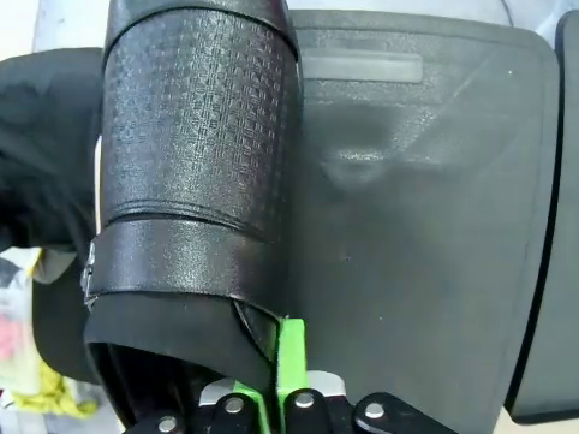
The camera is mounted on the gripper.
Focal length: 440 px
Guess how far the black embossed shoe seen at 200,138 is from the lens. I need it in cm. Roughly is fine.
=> 13 cm, roughly.
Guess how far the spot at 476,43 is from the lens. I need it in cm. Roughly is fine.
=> 19 cm, roughly.
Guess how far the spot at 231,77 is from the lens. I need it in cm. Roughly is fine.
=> 14 cm, roughly.
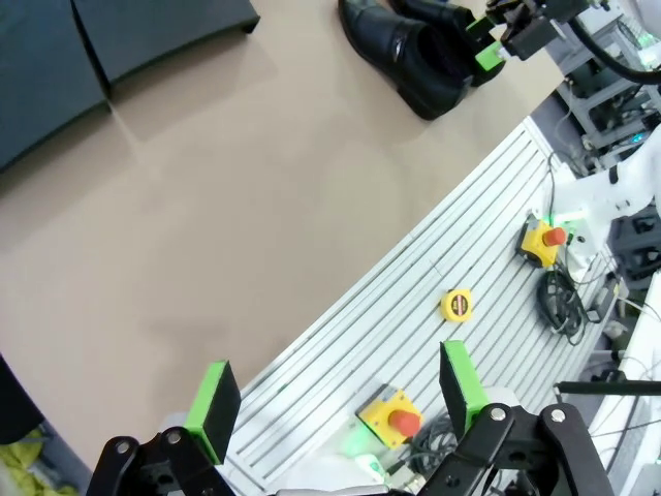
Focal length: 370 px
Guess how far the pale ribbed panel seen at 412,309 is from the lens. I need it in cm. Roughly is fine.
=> 65 cm, roughly.
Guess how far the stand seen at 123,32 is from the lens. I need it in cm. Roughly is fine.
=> 35 cm, roughly.
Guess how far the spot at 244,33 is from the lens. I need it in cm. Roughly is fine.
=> 48 cm, roughly.
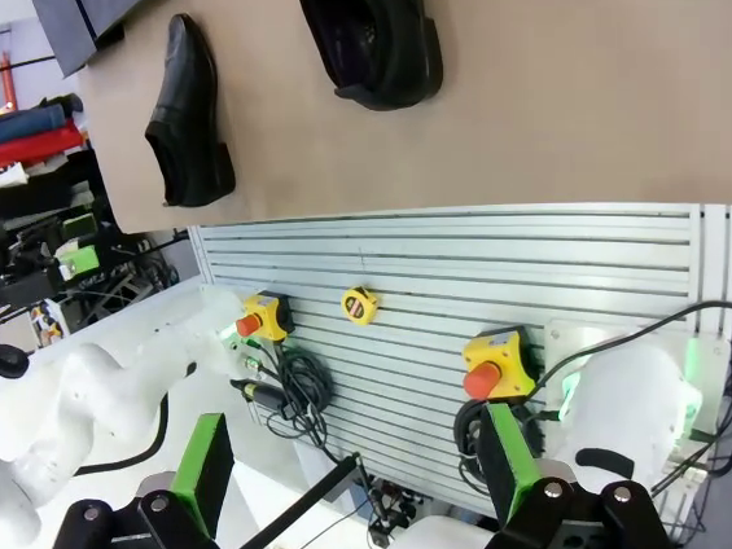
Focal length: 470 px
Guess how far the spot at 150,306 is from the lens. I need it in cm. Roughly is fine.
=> 203 cm, roughly.
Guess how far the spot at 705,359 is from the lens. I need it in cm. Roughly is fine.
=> 44 cm, roughly.
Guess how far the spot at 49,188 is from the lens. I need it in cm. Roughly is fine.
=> 151 cm, roughly.
